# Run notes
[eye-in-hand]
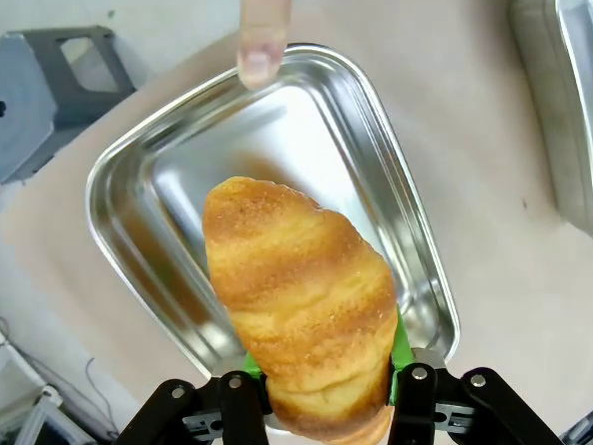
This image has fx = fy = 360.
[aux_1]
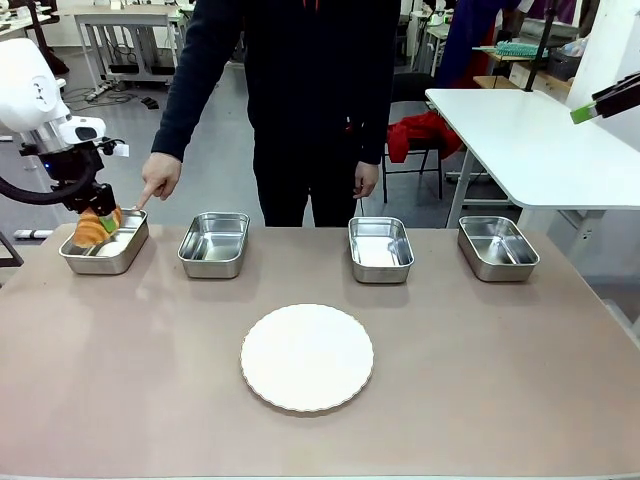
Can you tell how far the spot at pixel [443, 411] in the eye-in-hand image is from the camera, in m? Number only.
0.091

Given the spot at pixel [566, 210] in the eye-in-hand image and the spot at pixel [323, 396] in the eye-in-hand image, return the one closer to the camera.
spot at pixel [323, 396] in the eye-in-hand image

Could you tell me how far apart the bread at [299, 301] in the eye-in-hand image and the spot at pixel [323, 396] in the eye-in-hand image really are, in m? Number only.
0.032

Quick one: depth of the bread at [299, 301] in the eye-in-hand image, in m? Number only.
0.100

